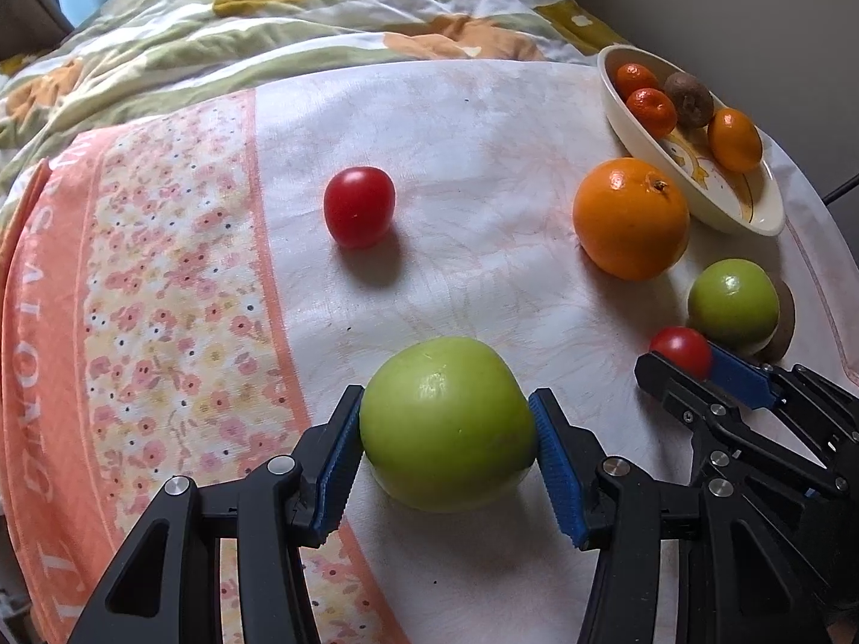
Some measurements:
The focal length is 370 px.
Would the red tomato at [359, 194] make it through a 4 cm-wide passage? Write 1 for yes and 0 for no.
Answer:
1
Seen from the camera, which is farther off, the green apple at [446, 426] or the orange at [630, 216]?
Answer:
the orange
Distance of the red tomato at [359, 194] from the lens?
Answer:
13.8 cm
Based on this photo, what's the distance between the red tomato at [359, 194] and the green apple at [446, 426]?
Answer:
9.5 cm
